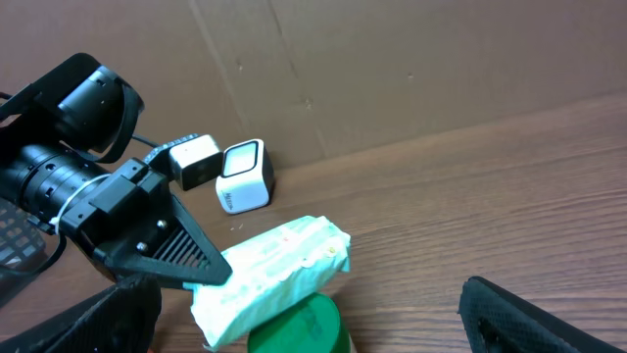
(1) Depth estimate for the spot at [402, 292], please. Report lengths in mm. Answer in JSON.
Solution: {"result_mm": 305}
(2) Between the spot at [482, 302] and the spot at [578, 300], which is nearer the lens? Answer in JSON.
Solution: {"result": "spot at [482, 302]"}
(3) Where along the depth axis is the spot at [74, 288], counting from the camera, in mm? Answer in JSON.
Solution: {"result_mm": 528}
(4) The spot at [183, 160] nearer to the lens than the spot at [270, 196]? Answer in JSON.
Solution: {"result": true}
(5) Give the depth of the spot at [332, 176] relative to the camera. Report lengths in mm. Answer in JSON.
Solution: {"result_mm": 573}
(6) How far apart are the spot at [578, 300] and the spot at [482, 302] in real space, point to point, in mm? Answer in JSON.
Solution: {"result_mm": 238}
